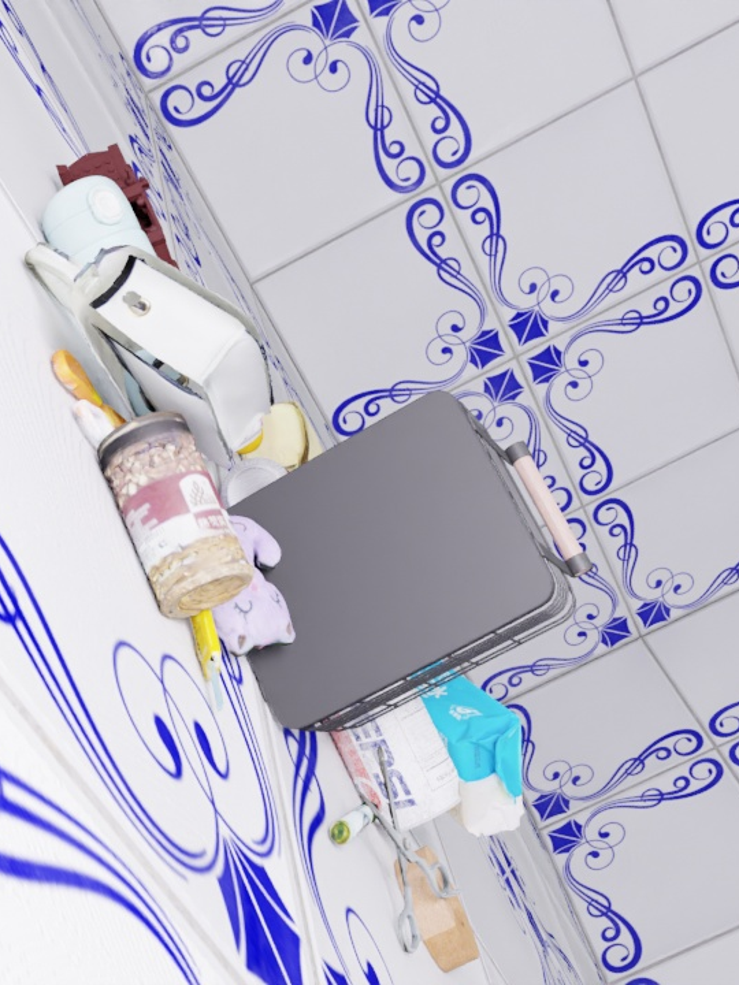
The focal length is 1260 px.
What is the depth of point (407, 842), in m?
0.911
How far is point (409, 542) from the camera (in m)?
0.824
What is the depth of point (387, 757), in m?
0.974
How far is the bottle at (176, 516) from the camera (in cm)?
71.1
